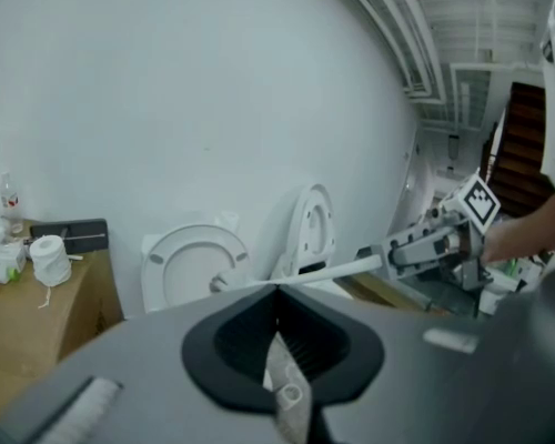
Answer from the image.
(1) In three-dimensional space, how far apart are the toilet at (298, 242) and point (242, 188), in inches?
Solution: Approximately 16.3 inches
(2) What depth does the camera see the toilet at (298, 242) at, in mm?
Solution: Approximately 902 millimeters
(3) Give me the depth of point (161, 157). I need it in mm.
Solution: Approximately 565 millimeters
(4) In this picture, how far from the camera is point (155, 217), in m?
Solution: Approximately 0.637 meters
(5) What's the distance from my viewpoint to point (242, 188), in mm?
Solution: Approximately 827 millimeters
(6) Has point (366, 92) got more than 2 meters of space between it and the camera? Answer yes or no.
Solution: No
